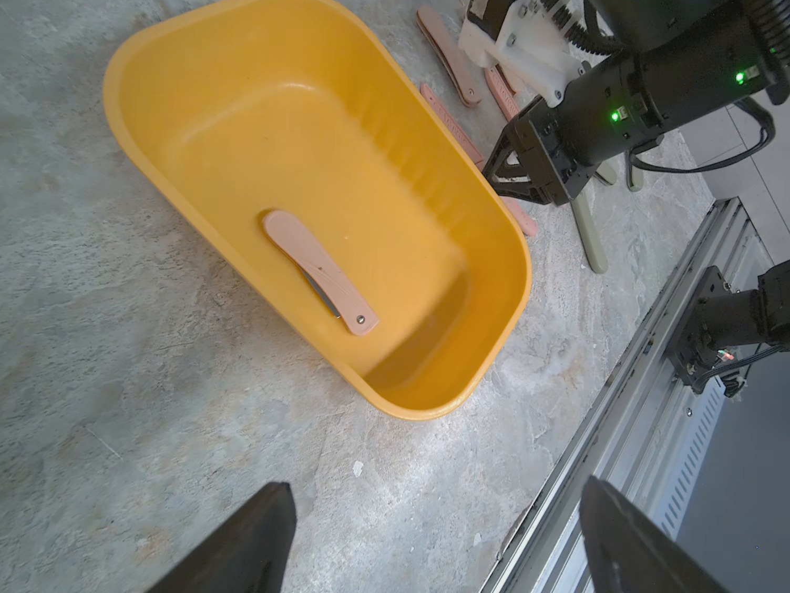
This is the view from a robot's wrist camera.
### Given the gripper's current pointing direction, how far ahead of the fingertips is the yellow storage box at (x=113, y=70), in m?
Approximately 0.123 m.

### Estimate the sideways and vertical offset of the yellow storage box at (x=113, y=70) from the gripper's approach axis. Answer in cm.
It's 14.8 cm to the left and 10.0 cm up.

